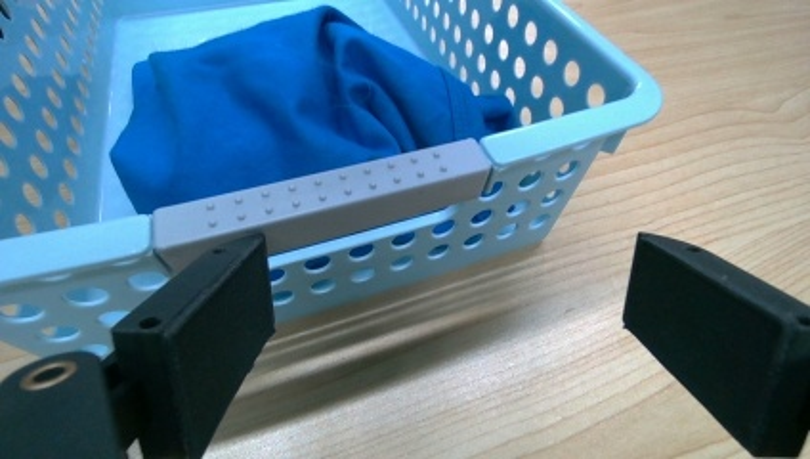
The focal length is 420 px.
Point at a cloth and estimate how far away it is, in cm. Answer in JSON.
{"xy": [289, 106], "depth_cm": 13.5}
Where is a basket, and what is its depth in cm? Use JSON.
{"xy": [562, 125], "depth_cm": 11.4}
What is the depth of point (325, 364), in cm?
15.5
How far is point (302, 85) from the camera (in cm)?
13.7
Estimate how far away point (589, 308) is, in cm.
17.3
